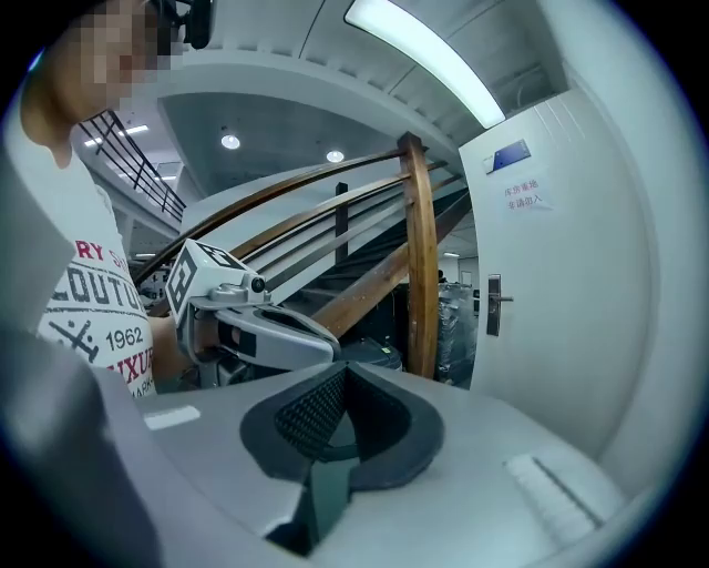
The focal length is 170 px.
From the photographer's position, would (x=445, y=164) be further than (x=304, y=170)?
No

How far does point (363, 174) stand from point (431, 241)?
221.5cm

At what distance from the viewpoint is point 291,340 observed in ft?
0.364

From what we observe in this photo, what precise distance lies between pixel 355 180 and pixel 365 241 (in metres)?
1.085

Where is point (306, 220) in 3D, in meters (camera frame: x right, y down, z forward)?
(-0.209, -0.278, 0.707)

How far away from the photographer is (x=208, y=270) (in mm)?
118

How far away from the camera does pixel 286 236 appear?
80.70 inches

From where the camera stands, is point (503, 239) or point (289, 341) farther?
point (503, 239)

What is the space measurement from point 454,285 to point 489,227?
33.85 inches

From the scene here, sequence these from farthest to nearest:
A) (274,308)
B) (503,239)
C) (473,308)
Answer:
(473,308) > (503,239) > (274,308)

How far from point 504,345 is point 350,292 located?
93.7 cm

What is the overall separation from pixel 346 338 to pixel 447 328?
99.4 centimetres

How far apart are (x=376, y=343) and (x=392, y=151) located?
1428 millimetres

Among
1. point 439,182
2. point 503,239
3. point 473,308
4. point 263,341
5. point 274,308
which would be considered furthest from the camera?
point 473,308

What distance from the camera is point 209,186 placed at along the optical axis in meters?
1.683

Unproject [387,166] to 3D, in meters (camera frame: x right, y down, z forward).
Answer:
(0.648, -2.193, 2.774)

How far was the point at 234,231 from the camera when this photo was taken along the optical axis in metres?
1.776

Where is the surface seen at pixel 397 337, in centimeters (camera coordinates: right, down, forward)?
(47.7, 60.0, 172.8)

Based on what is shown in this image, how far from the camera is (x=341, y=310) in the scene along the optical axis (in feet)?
3.070

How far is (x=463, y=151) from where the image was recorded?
2.769 ft

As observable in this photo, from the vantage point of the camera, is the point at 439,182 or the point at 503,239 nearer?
the point at 503,239

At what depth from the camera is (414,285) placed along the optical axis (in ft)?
3.825

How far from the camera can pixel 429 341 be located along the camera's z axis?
42.97 inches
